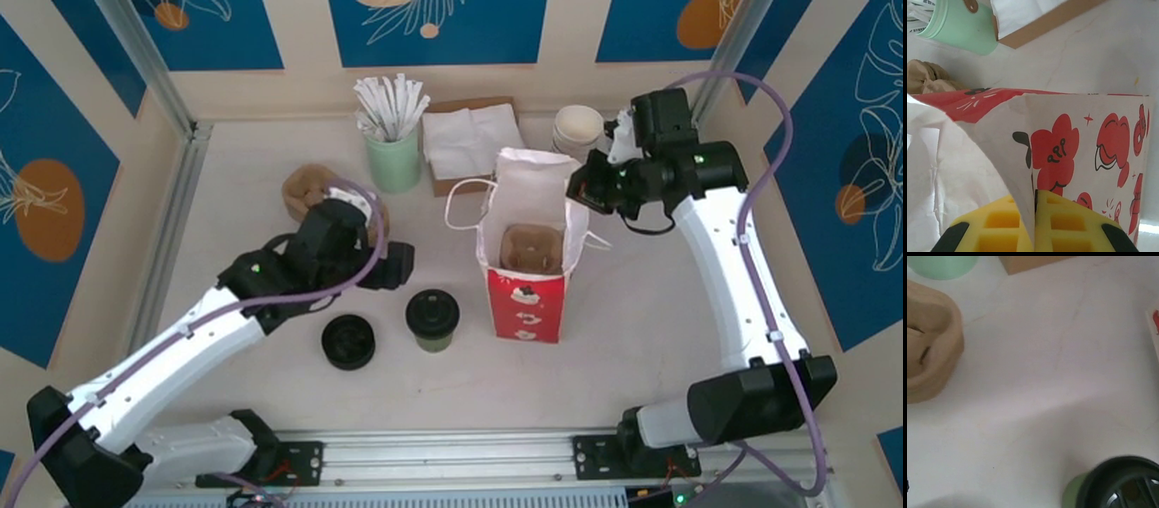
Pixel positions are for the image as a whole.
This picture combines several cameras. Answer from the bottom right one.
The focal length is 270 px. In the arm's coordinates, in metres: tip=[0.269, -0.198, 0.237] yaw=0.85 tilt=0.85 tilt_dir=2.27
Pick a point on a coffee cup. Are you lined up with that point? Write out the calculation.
Coffee cup: at (1124, 501)
Where the gripper would land, going straight down: (1000, 481)
Gap right in the picture: about 0.081 m
Gap up in the picture: about -0.015 m
Picture right, in the arm's axes = (cos(yaw), sin(yaw)) = (cos(0.85), sin(0.85)) = (0.660, 0.751)
Picture up, in the arm's axes = (-sin(yaw), cos(yaw)) = (-0.751, 0.660)
Move = gap right * picture right + gap up * picture up = 0.081 * (0.660, 0.751) + (-0.015) * (-0.751, 0.660) = (0.065, 0.051) m
Target = tip + move = (0.269, -0.198) + (0.065, 0.051) = (0.334, -0.147) m
Length of the move = sqrt(0.065^2 + 0.051^2) = 0.083 m
Lined up (within 0.02 m)? 0.083 >= 0.02, so no
